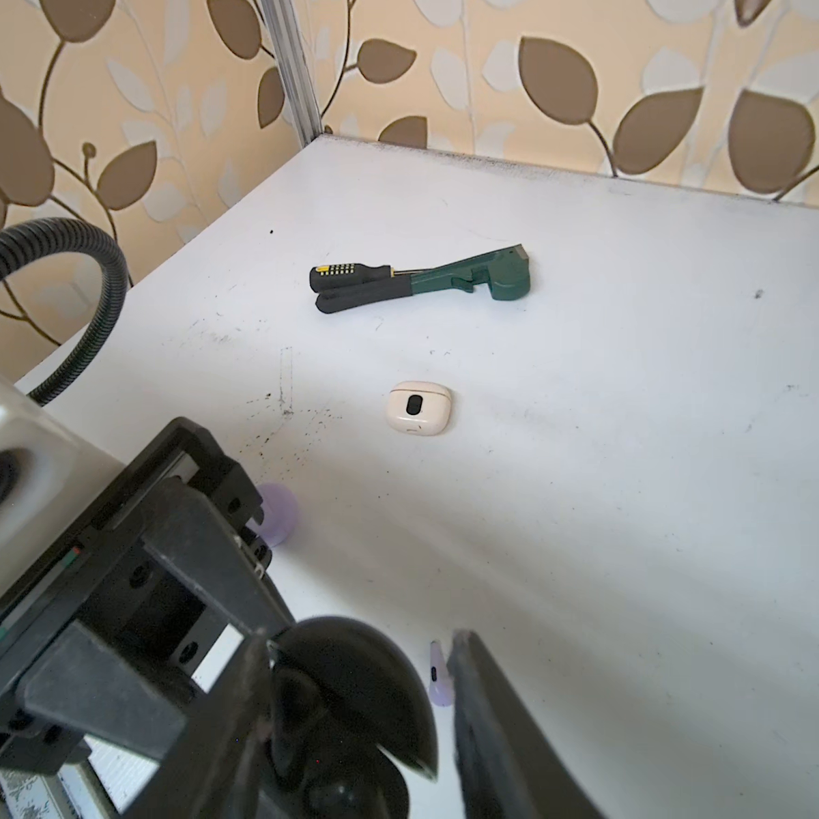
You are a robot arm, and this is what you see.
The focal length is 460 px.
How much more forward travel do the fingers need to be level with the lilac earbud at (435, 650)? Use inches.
5.1 inches
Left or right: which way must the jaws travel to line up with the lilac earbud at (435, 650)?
Right
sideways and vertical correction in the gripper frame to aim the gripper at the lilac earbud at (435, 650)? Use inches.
Right: 2.0 inches and down: 6.9 inches
